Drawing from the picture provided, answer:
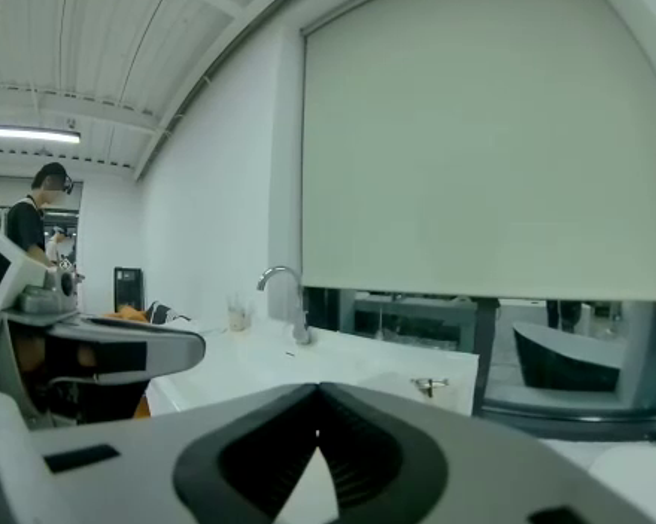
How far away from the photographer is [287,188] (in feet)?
3.309

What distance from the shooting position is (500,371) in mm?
1004

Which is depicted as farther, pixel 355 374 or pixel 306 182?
pixel 306 182

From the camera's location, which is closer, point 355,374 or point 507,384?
point 355,374

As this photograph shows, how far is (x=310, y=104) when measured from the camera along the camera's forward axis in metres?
1.033

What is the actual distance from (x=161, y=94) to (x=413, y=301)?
299.3 cm

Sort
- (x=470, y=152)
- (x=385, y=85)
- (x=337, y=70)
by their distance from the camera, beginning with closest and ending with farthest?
(x=470, y=152) < (x=385, y=85) < (x=337, y=70)

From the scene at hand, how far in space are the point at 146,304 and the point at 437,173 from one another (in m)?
3.410

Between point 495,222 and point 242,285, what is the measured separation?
1.045 m

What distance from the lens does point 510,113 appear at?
53.2 cm

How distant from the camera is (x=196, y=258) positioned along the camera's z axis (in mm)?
1378

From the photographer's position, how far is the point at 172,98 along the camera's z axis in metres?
1.762

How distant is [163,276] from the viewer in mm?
1903

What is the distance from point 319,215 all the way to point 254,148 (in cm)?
48.3

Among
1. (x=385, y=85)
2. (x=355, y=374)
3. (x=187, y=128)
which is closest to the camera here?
(x=355, y=374)

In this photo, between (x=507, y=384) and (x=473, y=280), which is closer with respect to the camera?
(x=473, y=280)

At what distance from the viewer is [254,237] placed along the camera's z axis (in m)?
0.983

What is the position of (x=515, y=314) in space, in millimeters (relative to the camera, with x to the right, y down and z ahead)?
(1167, 322, 1149)

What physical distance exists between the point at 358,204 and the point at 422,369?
62.9 cm

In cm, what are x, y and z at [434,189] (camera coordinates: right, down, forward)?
(35.7, -24.3, 69.7)

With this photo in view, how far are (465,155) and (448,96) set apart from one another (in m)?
0.249

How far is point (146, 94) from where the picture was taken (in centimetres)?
160.5

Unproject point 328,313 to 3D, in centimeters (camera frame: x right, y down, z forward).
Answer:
(0.5, 28.4, 121.6)
